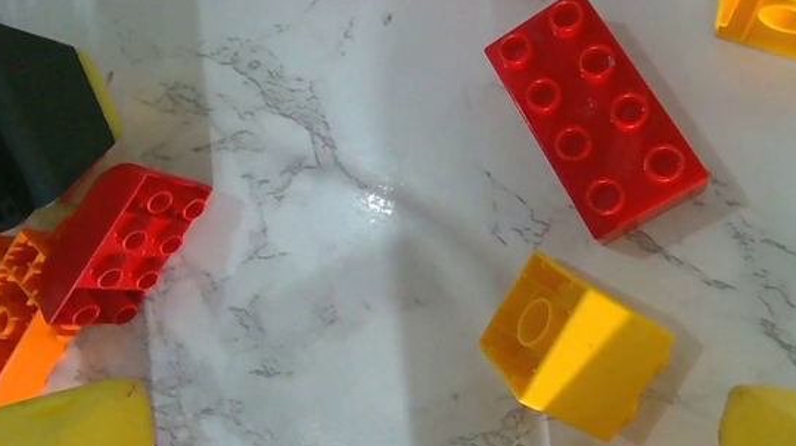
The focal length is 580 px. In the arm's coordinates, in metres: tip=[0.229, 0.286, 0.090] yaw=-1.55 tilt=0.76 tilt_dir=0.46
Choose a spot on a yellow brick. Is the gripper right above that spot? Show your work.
Yellow brick: pixel (575, 355)
Spot straight below the gripper: (512, 388)
Gap right in the picture ≈ 0.014 m
Gap up in the picture ≈ 0.008 m
Picture right, in the arm's axes = (cos(yaw), sin(yaw)) = (cos(-1.55), sin(-1.55)) = (0.021, -1.000)
Picture up, in the arm's axes = (-sin(yaw), cos(yaw)) = (1.000, 0.021)
Move = gap right * picture right + gap up * picture up = 0.014 * (0.021, -1.000) + 0.008 * (1.000, 0.021) = (0.008, -0.014) m
New position = tip + move = (0.229, 0.286) + (0.008, -0.014) = (0.237, 0.272) m
Distance to move = sqrt(0.008^2 + (-0.014)^2) = 0.016 m
Lined up (within 0.02 m)? 0.016 < 0.02, so yes
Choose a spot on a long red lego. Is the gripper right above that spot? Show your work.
Long red lego: pixel (111, 250)
Spot straight below the gripper: (512, 388)
Gap right in the picture ≈ -0.139 m
Gap up in the picture ≈ 0.039 m
Picture right, in the arm's axes = (cos(yaw), sin(yaw)) = (cos(-1.55), sin(-1.55)) = (0.021, -1.000)
Picture up, in the arm's axes = (-sin(yaw), cos(yaw)) = (1.000, 0.021)
Move = gap right * picture right + gap up * picture up = -0.139 * (0.021, -1.000) + 0.039 * (1.000, 0.021) = (0.036, 0.140) m
New position = tip + move = (0.229, 0.286) + (0.036, 0.140) = (0.265, 0.426) m
Distance to move = sqrt(0.036^2 + 0.140^2) = 0.145 m
Lined up (within 0.02 m)? 0.145 >= 0.02, so no
